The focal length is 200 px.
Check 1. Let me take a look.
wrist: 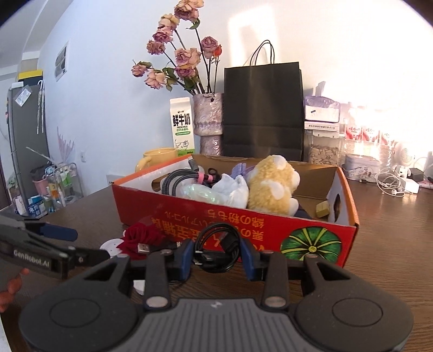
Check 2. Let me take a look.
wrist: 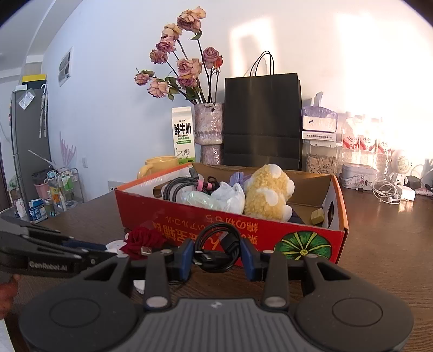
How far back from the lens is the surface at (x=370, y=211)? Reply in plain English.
About 34.1 centimetres from the camera.
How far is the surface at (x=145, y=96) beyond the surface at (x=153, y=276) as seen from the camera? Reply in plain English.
That's about 84.4 centimetres.
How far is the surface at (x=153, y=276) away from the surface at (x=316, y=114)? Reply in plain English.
Straight line: 56.9 centimetres.
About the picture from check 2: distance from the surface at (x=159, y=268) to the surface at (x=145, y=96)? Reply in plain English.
My estimate is 106.2 centimetres.
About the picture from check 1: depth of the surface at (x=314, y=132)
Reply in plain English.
I'd estimate 48.9 centimetres.
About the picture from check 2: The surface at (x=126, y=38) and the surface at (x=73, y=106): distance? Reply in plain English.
Roughly 89.2 centimetres.
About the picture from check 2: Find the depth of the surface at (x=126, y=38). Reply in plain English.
Depth: 85.7 centimetres.
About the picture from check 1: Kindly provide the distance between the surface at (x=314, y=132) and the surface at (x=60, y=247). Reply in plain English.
It's about 58.2 centimetres.
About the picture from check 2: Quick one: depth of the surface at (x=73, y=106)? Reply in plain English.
The surface at (x=73, y=106) sits about 133.5 centimetres away.
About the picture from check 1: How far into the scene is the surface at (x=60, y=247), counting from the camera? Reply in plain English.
12.8 centimetres from the camera.
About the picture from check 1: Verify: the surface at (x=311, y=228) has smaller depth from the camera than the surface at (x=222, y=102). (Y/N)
Y
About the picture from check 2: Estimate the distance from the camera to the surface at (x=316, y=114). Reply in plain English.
47.9 centimetres from the camera.
